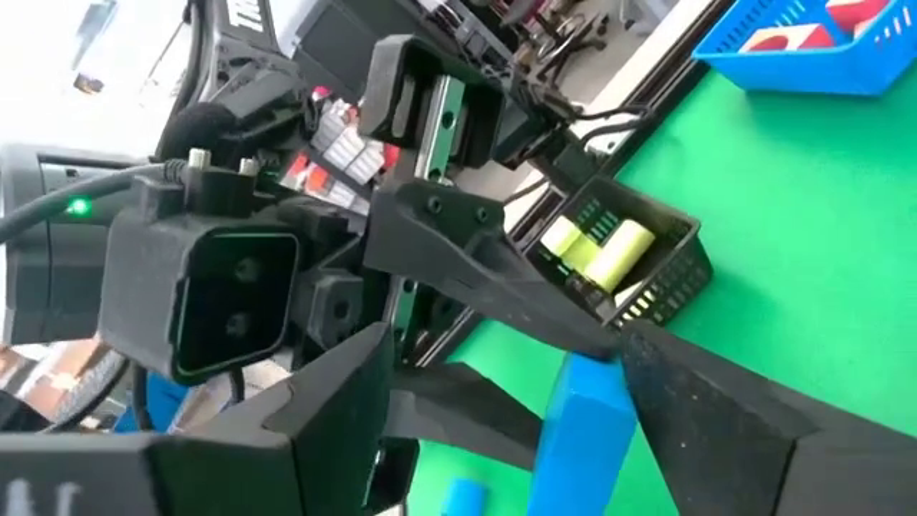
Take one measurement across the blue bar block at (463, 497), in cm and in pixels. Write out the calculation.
Actual span ≈ 3.1 cm
Edge pixels: (449, 497), (486, 497)
Apparent span = 486 - 449 = 37 px
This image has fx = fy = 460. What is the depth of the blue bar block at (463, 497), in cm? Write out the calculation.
Depth = focal length × actual span / apparent span = 460 × 3.1 / 37 = 38.5 cm
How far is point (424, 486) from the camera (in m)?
0.46
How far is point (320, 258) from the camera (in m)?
0.17
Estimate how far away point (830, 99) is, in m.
0.33
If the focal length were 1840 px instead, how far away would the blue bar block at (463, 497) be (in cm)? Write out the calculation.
Depth = focal length × actual span / apparent span = 1840 × 3.1 / 37 = 154.2 cm
